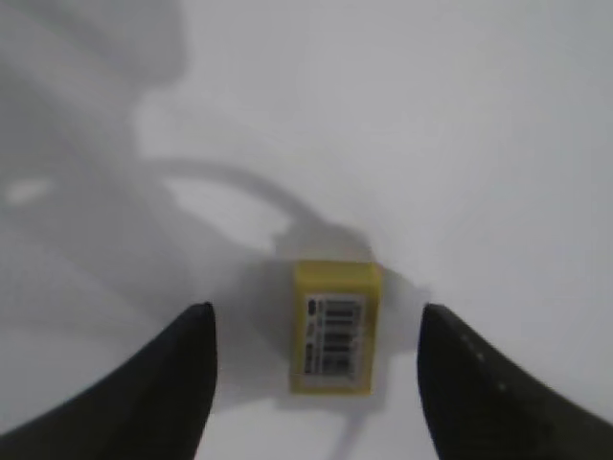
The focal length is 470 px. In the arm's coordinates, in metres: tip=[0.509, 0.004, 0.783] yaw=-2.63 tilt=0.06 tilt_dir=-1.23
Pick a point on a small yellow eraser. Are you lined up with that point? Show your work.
Small yellow eraser: at (334, 329)
Going straight down, the gripper lands at: (317, 351)
Gap right in the image ≈ 0.004 m
Gap up in the image ≈ 0.006 m
Image right, in the arm's axes = (cos(yaw), sin(yaw)) = (cos(-2.63), sin(-2.63)) = (-0.872, -0.490)
Image up, in the arm's axes = (-sin(yaw), cos(yaw)) = (0.490, -0.872)
Move = gap right × image right + gap up × image up = 0.004 × (-0.872, -0.490) + 0.006 × (0.490, -0.872) = (-0.001, -0.007) m
Target = tip + move = (0.509, 0.004) + (-0.001, -0.007) = (0.508, -0.003) m
Length of the move = √((-0.001)² + (-0.007)²) = 0.007 m
Lined up (within 0.02 m)? 0.007 < 0.02, so yes
